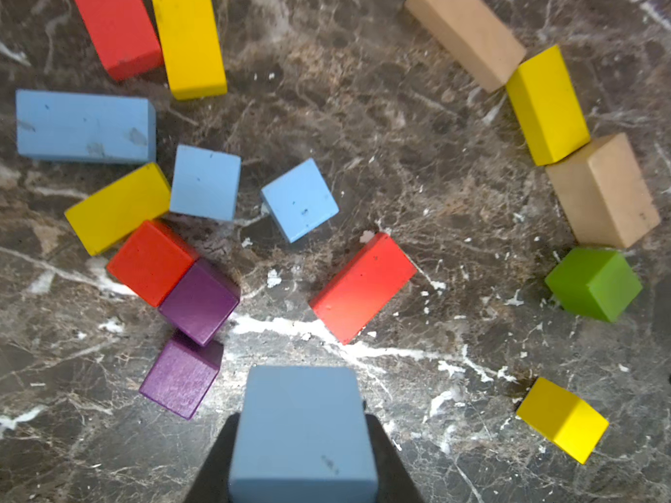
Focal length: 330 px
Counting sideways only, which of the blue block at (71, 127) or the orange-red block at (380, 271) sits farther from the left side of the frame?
The orange-red block

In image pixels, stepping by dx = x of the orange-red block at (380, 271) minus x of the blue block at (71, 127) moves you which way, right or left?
Right

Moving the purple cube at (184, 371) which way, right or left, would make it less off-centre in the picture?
Right

